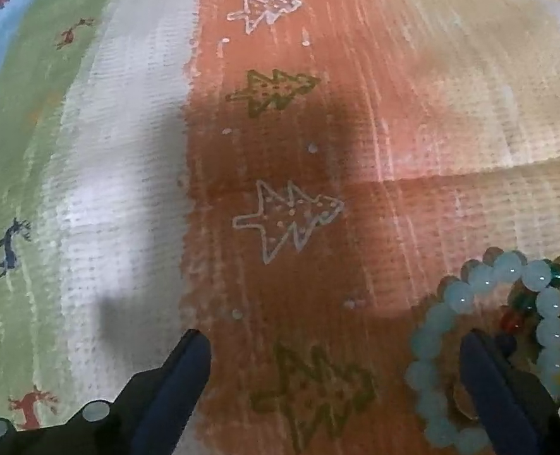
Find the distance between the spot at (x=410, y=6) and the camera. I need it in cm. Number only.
18.2
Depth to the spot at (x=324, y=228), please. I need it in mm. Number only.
145
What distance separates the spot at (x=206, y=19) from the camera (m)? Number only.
0.198
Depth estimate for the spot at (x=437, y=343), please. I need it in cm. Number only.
12.3
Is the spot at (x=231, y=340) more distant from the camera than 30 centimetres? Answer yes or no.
No
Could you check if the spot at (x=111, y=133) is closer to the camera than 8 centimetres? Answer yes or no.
No
